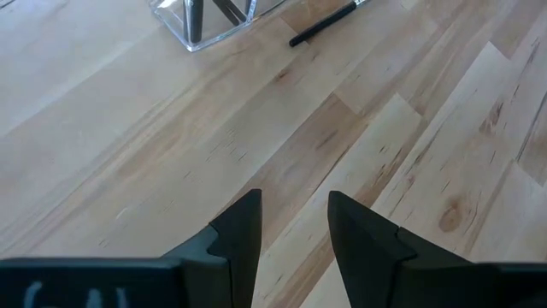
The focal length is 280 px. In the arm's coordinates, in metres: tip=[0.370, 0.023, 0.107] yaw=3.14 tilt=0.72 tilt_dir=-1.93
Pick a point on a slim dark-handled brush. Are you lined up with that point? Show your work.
Slim dark-handled brush: pixel (295, 43)
Going straight down, the gripper lands at: (251, 224)
Gap right in the image ≈ 0.033 m
Gap up in the image ≈ 0.153 m
Image right, in the arm's axes = (cos(yaw), sin(yaw)) = (cos(3.14), sin(3.14)) = (-1.000, 0.002)
Image up, in the arm's axes = (-sin(yaw), cos(yaw)) = (-0.002, -1.000)
Move = gap right × image right + gap up × image up = 0.033 × (-1.000, 0.002) + 0.153 × (-0.002, -1.000) = (-0.033, -0.153) m
Target = tip + move = (0.370, 0.023) + (-0.033, -0.153) = (0.337, -0.130) m
Length of the move = √((-0.033)² + (-0.153)²) = 0.157 m
Lined up (within 0.02 m)? 0.157 ≥ 0.02, so no
